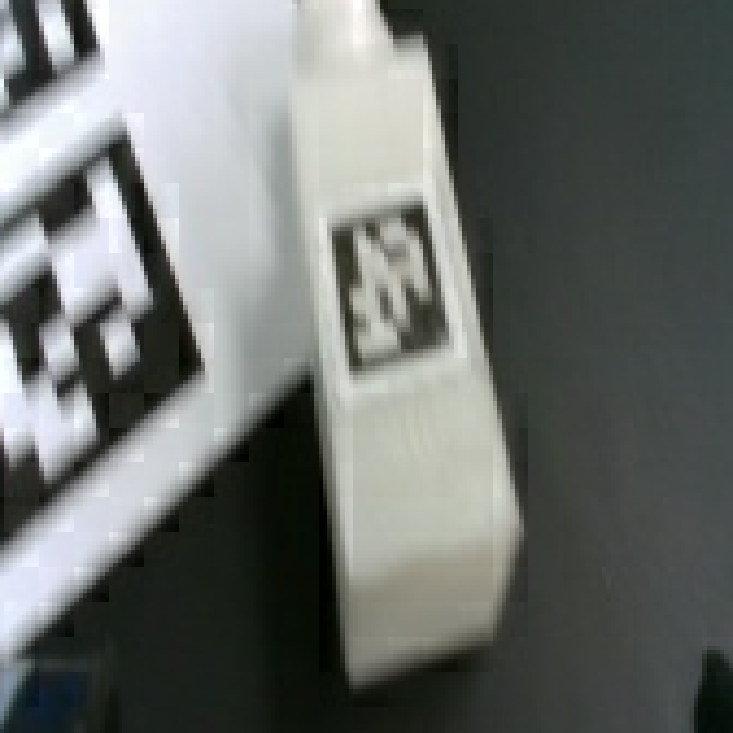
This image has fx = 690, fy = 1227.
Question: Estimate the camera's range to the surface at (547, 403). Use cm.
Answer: Around 15.7 cm.

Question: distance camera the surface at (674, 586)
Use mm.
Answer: Around 146 mm.

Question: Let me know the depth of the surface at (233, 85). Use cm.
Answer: Around 17.8 cm.

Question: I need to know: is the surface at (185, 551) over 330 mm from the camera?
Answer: No.

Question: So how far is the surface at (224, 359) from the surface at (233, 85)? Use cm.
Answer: Around 4.6 cm.

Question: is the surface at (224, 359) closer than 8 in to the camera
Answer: Yes.

